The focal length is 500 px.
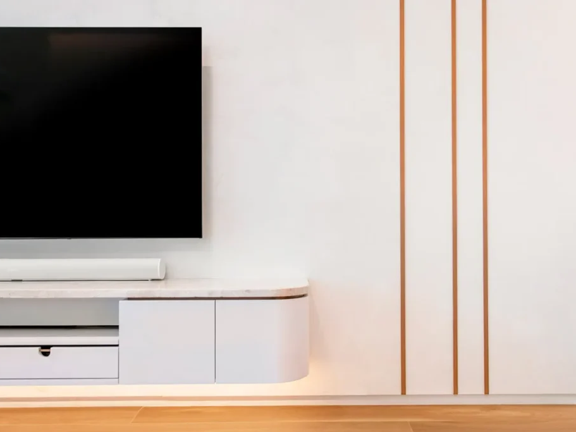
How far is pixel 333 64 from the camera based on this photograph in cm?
201

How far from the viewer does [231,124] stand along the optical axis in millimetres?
2004

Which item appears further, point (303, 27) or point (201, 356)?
point (303, 27)

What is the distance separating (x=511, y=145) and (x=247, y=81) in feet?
3.57

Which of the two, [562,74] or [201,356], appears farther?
[562,74]

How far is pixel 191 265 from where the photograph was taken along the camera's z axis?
6.56 ft

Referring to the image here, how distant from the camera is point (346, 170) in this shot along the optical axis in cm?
201

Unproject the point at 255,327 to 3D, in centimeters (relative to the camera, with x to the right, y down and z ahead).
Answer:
(-11, 38, 168)

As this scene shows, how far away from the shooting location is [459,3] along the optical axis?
2020mm

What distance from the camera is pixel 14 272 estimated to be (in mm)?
1837

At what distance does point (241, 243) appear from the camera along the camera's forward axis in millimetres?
1999

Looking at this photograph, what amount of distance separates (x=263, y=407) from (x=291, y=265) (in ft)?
1.89

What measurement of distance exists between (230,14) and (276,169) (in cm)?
65

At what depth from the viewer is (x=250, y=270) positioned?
1.99 metres

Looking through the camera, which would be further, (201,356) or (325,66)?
(325,66)

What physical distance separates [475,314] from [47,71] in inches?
75.1

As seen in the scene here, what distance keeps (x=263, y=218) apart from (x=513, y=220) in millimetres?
1001

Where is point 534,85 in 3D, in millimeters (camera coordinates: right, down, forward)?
(984, -520, 2021)

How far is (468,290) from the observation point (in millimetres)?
2016

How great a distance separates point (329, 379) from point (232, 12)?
1.53 meters

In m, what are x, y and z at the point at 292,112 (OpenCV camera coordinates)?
(0.02, -0.41, 2.01)
